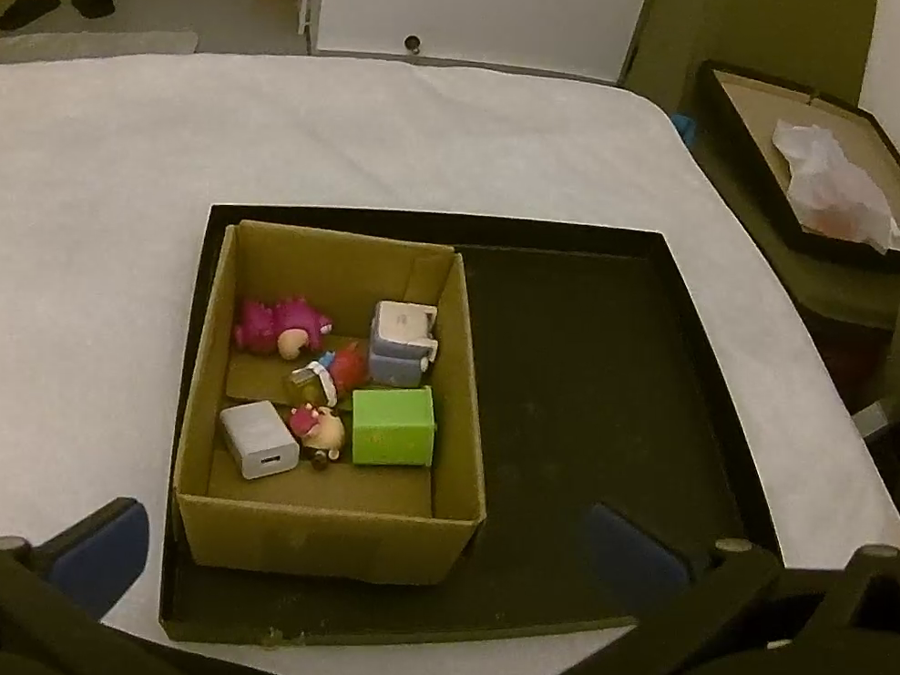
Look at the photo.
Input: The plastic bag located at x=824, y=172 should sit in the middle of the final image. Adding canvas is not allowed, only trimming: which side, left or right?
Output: left
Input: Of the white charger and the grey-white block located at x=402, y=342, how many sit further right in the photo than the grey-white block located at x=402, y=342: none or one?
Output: none
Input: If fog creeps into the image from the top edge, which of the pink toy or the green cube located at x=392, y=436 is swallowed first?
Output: the pink toy
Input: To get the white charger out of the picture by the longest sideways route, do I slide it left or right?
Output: right
